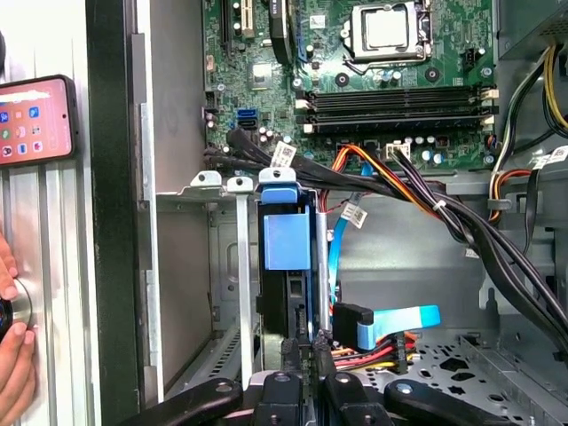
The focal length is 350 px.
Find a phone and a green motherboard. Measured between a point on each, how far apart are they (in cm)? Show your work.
Phone: at (38, 106), depth ≈ 33.0 cm
Green motherboard: at (245, 75), depth ≈ 30.6 cm
Gap across the image ≈ 20.0 cm
Depth gap = 33.0 - 30.6 = 2.4 cm
Straight-line distance = √(gap across the image² + depth gap²) = √(20.0² + 2.4²) = 20.1 cm
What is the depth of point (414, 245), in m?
0.314
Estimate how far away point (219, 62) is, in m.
0.308
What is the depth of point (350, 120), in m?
0.289
